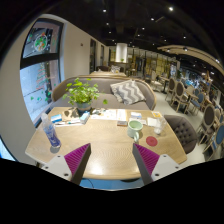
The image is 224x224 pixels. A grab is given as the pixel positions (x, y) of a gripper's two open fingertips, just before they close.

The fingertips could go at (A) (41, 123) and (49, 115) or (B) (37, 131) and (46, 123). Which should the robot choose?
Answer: A

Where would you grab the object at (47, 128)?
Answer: [[40, 122], [50, 117]]

